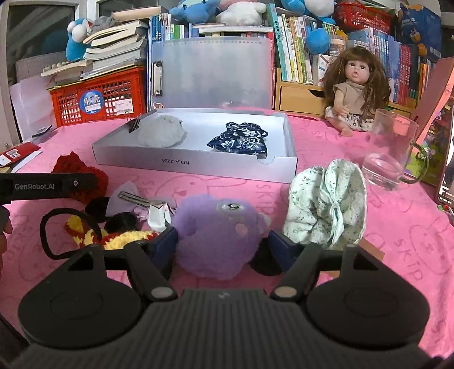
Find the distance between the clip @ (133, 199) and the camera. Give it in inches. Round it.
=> 8
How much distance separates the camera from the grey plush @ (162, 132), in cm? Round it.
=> 32
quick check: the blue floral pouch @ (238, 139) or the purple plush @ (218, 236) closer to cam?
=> purple plush
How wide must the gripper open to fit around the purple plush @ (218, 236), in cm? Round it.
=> 5
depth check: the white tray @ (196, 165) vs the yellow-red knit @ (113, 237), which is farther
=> white tray
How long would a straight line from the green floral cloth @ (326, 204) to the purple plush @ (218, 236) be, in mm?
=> 84
